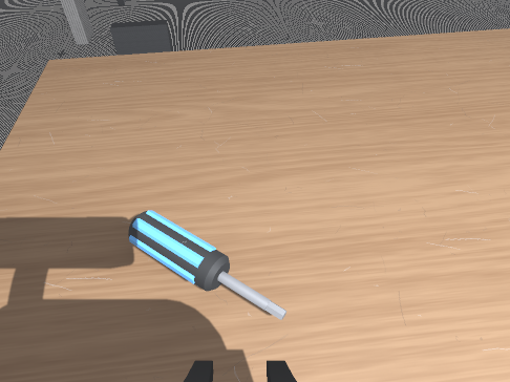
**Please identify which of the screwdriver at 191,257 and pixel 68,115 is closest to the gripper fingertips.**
screwdriver at 191,257

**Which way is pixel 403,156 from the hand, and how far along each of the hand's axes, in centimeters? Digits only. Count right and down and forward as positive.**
+13.5, -6.6, +18.7

